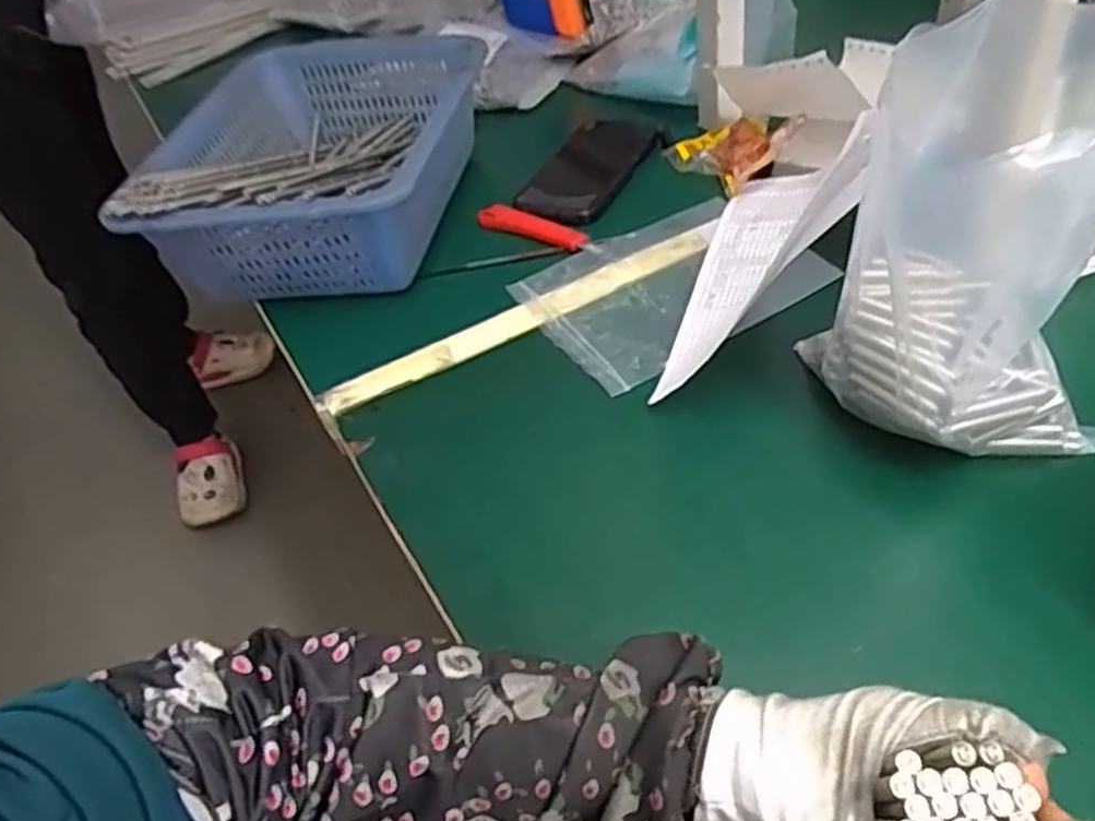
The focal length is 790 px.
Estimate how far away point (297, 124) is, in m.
0.613
